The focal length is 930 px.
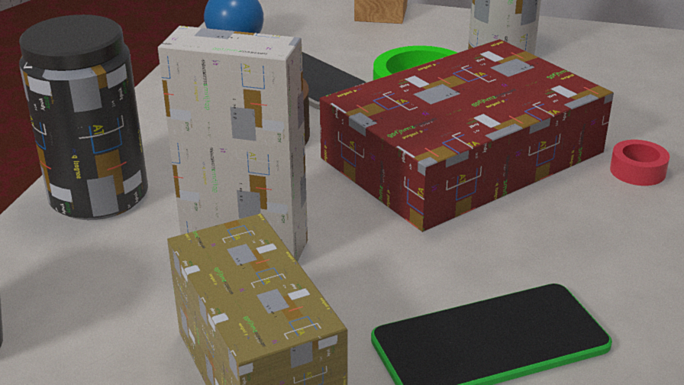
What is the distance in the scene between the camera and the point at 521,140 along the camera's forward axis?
2.544 feet

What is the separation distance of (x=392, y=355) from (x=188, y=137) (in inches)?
8.37

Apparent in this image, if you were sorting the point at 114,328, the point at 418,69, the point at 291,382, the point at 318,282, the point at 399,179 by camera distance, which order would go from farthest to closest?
the point at 418,69, the point at 399,179, the point at 318,282, the point at 114,328, the point at 291,382

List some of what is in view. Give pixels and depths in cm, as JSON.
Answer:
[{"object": "box", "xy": [253, 309], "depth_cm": 54.6}, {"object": "phone", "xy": [491, 339], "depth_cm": 63.3}, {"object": "jar", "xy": [84, 115], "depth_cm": 71.3}]

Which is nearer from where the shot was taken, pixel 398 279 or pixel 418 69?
pixel 398 279

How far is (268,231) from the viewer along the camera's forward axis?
613 mm

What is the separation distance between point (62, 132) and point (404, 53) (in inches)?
15.90

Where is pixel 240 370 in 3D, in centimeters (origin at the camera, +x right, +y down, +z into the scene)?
(-5.5, 9.8, 51.1)

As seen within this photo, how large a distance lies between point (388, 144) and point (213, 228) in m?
0.193

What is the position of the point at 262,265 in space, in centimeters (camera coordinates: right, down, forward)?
(-4.9, 4.5, 58.2)

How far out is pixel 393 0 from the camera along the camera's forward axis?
3.612ft

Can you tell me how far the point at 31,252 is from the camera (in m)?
0.734

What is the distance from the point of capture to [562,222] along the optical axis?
0.764 metres

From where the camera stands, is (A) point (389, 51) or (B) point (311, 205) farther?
(A) point (389, 51)

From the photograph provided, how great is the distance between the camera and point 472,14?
3.312ft

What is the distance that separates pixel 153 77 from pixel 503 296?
1.627ft

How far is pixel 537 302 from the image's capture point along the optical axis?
2.183ft

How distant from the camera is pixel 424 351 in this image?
2.047 ft
